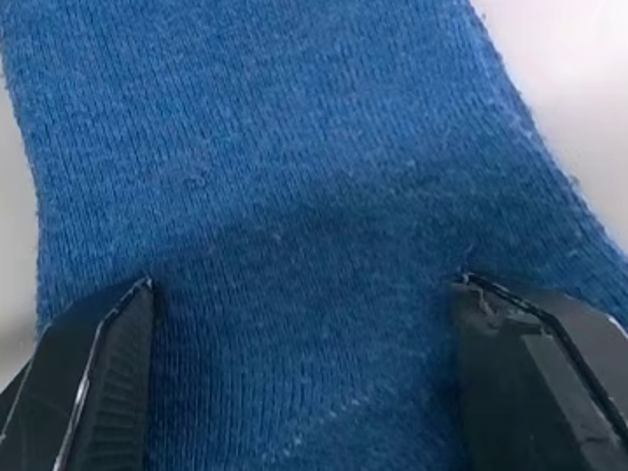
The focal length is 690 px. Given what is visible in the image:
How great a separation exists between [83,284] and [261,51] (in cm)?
4.7

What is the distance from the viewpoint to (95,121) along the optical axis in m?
0.107

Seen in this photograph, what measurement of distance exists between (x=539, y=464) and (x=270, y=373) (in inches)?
1.42

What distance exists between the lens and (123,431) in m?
0.076

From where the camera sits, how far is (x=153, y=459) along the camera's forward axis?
0.292 feet

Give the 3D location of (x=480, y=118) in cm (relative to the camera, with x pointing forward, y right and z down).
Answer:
(10.9, 2.5, -1.8)

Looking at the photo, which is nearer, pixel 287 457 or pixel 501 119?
pixel 287 457

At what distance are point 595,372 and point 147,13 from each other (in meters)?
0.087

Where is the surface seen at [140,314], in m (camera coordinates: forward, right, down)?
(0.090, -0.023, 0.011)

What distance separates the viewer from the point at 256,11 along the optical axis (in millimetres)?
115

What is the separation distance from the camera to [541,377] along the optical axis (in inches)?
2.85

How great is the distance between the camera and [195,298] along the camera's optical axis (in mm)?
98

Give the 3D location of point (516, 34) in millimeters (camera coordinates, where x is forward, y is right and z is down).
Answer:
(120, 34, -34)

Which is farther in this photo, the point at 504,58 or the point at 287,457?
the point at 504,58

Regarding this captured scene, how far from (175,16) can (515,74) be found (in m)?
0.057

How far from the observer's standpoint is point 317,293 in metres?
0.099

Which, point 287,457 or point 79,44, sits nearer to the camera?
point 287,457

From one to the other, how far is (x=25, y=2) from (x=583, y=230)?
98mm

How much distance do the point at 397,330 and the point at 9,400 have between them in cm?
5.3

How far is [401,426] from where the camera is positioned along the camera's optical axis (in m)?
0.093

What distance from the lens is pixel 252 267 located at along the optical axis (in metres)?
0.099
